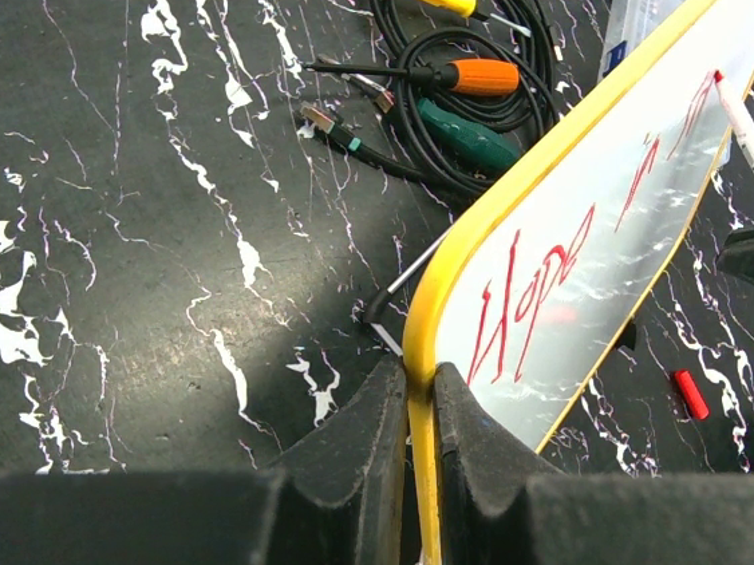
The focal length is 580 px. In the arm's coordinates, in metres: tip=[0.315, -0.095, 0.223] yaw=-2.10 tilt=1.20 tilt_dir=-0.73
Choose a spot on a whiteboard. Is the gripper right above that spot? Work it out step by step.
Whiteboard: pixel (549, 260)
Going straight down, the gripper lands at: (248, 418)
Offset right in the picture ~ 0.044 m
Offset up in the picture ~ 0.036 m
Picture right, in the arm's axes = (cos(yaw), sin(yaw)) = (cos(-2.10), sin(-2.10)) = (-0.505, -0.863)
Picture up, in the arm's axes = (-sin(yaw), cos(yaw)) = (0.863, -0.505)
Move = offset right * picture right + offset up * picture up = 0.044 * (-0.505, -0.863) + 0.036 * (0.863, -0.505) = (0.009, -0.056) m
Goal = tip + move = (0.315, -0.095) + (0.009, -0.056) = (0.324, -0.151) m
Distance to move = sqrt(0.009**2 + (-0.056)**2) = 0.057 m
Lined up (within 0.02 m)? 0.057 >= 0.02, so no
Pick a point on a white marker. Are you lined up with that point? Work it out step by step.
White marker: pixel (751, 142)
Going straight down, the gripper lands at: (248, 418)
Offset right in the picture ~ 0.177 m
Offset up in the picture ~ 0.120 m
Picture right, in the arm's axes = (cos(yaw), sin(yaw)) = (cos(-2.10), sin(-2.10)) = (-0.505, -0.863)
Picture up, in the arm's axes = (-sin(yaw), cos(yaw)) = (0.863, -0.505)
Move = offset right * picture right + offset up * picture up = 0.177 * (-0.505, -0.863) + 0.120 * (0.863, -0.505) = (0.014, -0.213) m
Goal = tip + move = (0.315, -0.095) + (0.014, -0.213) = (0.329, -0.308) m
Distance to move = sqrt(0.014**2 + (-0.213)**2) = 0.213 m
Lined up (within 0.02 m)? 0.213 >= 0.02, so no
